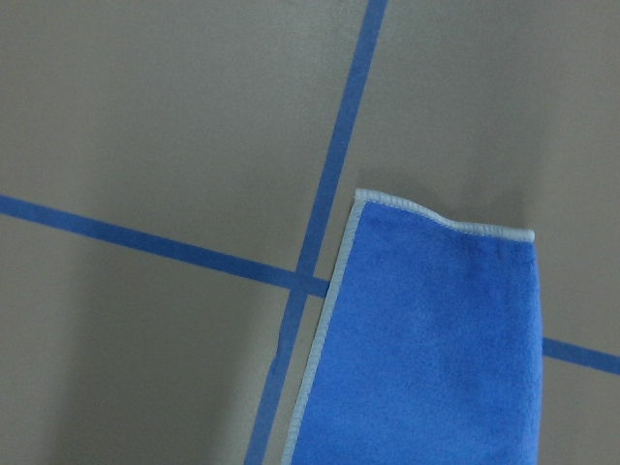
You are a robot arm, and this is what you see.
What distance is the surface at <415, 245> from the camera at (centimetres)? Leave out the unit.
24.1
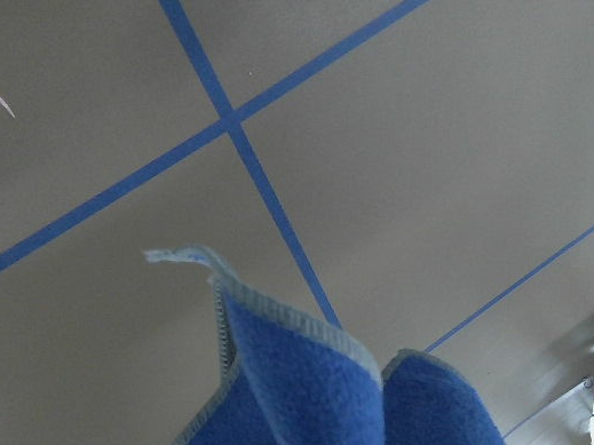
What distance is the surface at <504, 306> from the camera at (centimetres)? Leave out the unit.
66.3
